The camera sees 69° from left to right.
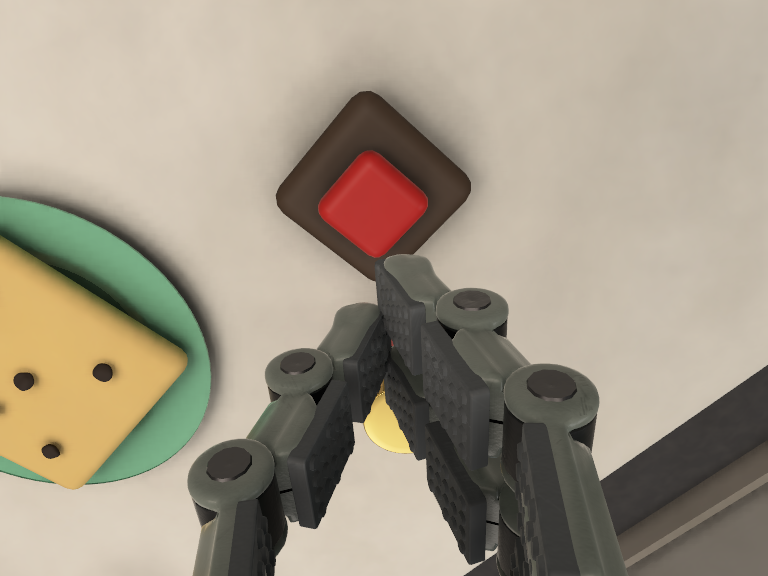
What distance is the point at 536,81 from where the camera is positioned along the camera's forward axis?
1.330 ft

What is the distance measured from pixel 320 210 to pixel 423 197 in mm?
71

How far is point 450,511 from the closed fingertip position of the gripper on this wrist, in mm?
45

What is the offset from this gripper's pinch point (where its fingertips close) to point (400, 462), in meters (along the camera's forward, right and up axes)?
(0.433, 0.016, -0.164)

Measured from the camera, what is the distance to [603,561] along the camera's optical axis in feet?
0.219

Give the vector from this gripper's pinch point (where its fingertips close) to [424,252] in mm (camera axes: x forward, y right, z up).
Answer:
(323, 33, 44)

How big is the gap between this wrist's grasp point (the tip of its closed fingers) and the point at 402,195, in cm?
24.4

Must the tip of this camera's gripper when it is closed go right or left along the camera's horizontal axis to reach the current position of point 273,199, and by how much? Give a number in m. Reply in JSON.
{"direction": "left", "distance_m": 0.088}

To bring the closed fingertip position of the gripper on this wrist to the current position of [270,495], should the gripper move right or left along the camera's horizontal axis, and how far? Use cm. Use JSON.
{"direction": "left", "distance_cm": 2.0}

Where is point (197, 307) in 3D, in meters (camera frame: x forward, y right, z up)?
(0.490, -0.162, -0.017)

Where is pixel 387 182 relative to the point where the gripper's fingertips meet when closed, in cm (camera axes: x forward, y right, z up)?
(22.7, 0.2, 8.4)

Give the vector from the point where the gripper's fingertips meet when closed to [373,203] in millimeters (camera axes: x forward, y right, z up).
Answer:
(233, -8, 72)

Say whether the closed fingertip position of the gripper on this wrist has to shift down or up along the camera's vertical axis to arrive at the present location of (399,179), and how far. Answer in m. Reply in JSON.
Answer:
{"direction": "up", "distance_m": 0.087}

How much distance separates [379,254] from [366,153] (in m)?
0.071

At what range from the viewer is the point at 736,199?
17.69 inches

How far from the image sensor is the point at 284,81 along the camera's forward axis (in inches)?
15.88

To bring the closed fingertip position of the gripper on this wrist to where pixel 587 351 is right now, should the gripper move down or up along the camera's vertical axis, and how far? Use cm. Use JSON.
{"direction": "down", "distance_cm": 4.3}

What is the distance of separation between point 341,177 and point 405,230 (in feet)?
0.186

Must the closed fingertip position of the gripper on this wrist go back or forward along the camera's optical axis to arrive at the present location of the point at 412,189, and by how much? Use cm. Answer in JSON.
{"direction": "forward", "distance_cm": 23.3}

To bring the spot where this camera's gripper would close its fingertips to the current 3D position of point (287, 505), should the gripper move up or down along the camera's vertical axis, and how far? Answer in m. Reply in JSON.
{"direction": "down", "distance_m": 0.026}
